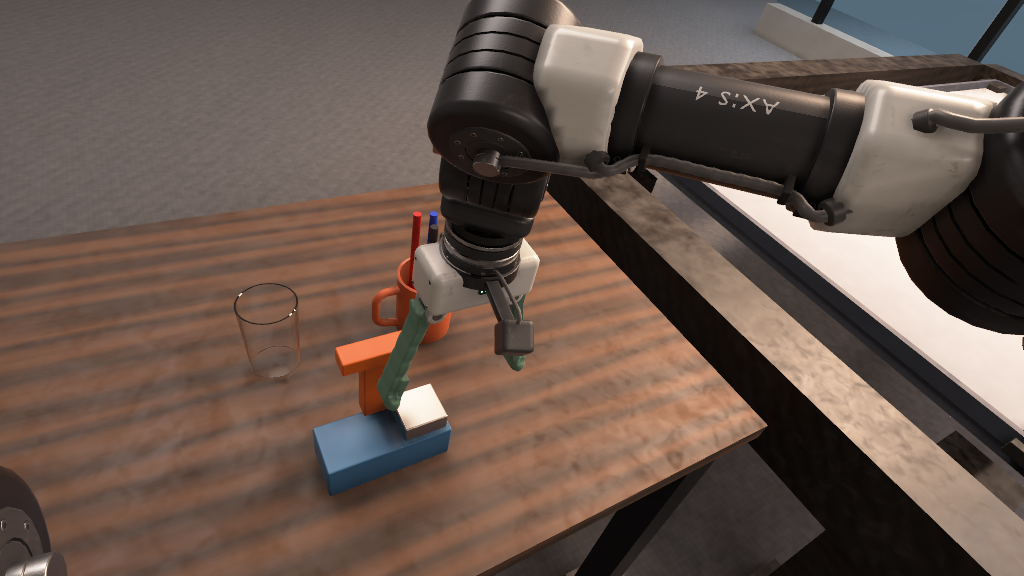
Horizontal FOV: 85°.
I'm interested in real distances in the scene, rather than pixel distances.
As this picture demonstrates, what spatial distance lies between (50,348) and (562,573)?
114.2cm

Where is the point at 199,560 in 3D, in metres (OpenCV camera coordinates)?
(-0.299, 0.261, 0.533)

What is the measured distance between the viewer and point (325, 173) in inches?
94.55

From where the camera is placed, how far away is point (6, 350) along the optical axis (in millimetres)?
658

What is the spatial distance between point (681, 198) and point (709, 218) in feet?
0.596

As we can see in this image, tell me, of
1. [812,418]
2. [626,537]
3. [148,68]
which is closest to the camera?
[812,418]

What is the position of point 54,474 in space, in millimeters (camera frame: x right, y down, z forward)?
(-466, 190, 566)

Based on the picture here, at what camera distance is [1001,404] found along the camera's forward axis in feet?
2.964

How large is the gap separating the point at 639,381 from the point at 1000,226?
0.590 metres

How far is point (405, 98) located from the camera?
3061 mm

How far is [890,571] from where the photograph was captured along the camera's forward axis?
736mm

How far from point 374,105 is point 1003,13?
4.338 m

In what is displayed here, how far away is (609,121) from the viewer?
0.280 m

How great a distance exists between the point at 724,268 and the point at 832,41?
16.262 feet

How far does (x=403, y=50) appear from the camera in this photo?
3552 mm

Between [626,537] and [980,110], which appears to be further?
[626,537]

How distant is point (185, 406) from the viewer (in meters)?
0.647

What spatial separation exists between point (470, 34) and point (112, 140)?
262.7 cm

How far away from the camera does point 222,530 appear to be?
0.556 m

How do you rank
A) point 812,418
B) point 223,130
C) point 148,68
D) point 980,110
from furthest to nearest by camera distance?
point 148,68
point 223,130
point 812,418
point 980,110

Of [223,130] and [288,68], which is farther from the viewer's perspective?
[288,68]

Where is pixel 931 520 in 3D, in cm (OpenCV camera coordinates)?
(51.0, 28.3, 67.7)
